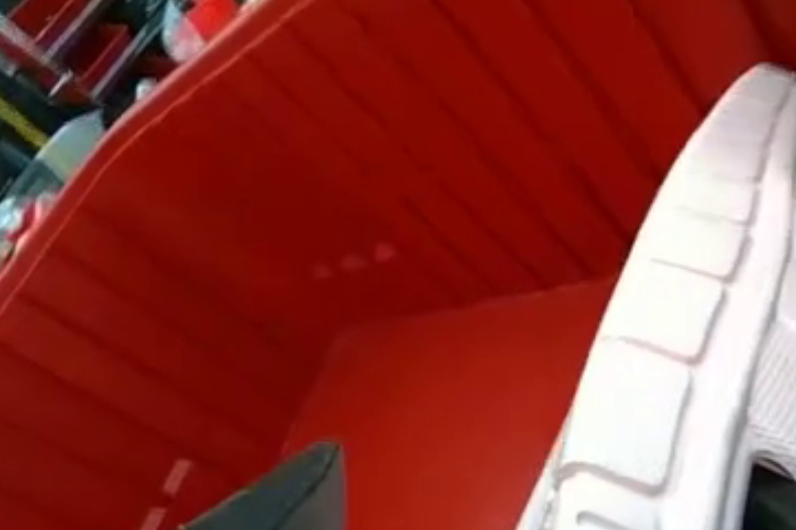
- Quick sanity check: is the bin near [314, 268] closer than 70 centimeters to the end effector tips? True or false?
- True
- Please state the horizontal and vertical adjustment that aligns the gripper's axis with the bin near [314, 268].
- Left by 9.3 centimeters and down by 5.6 centimeters
